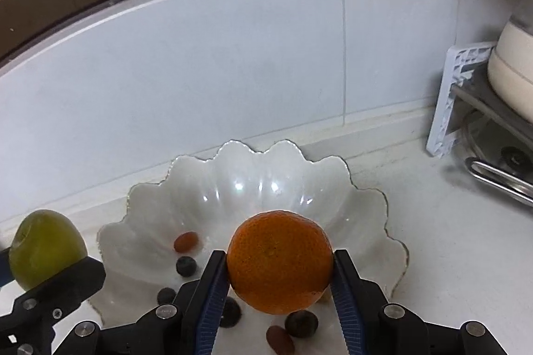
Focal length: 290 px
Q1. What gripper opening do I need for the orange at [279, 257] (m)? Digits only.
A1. 0.04

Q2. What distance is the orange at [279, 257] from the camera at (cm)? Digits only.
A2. 10

